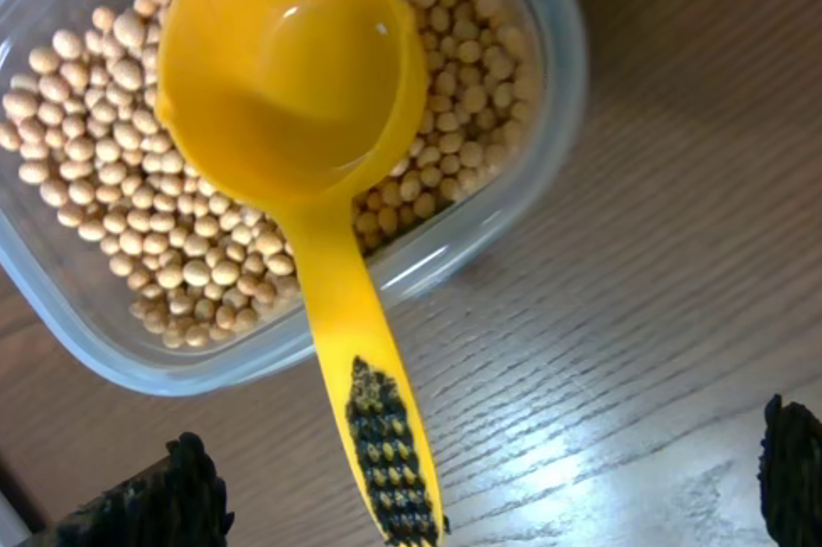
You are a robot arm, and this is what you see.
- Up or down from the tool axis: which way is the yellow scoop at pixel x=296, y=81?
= up
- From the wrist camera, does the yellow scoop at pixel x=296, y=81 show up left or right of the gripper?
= left
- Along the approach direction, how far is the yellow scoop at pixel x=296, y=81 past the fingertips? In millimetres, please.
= 85
